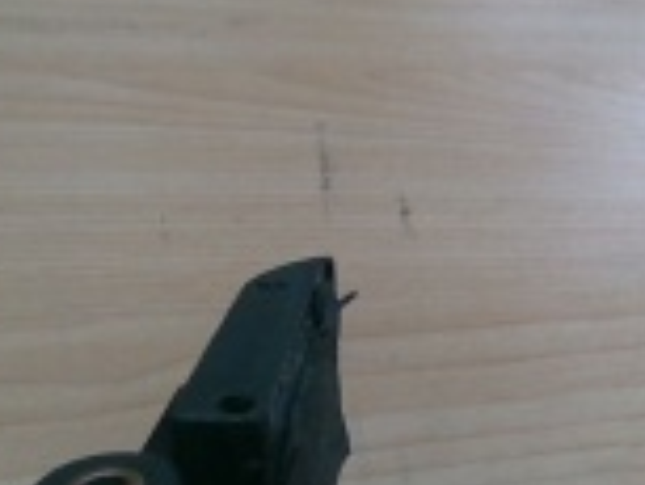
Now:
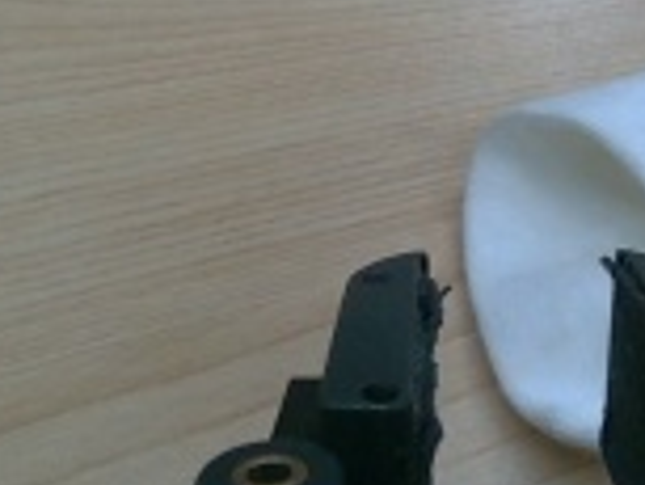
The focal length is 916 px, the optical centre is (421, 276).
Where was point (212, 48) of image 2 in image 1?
[598, 133]
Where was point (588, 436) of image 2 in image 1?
out of view
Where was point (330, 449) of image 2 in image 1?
on the gripper
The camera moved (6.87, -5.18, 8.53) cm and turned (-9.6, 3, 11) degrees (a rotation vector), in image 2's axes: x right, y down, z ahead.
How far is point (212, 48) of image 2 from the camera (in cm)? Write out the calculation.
In image 1: (598, 133)
Lens distortion: small
Without the rotation = (598, 133) rotated by (9.6, -3, -11) degrees = (509, -56)
Disparity in x = 509 - 212 = 297 px
Pixels from centre = 509 - 421 = 88 px
Depth = (focal length × move right - pixels from centre × move ahead) / disparity = (916 × 6.87 - 88 × 8.53) / 297 = (6292.92 - 750.64) / 297 = 5542.28 / 297 = 18.7 cm
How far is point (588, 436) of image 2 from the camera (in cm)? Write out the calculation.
In image 1: out of view, so can't triangulate
Estimated depth ≈ 13.7 cm
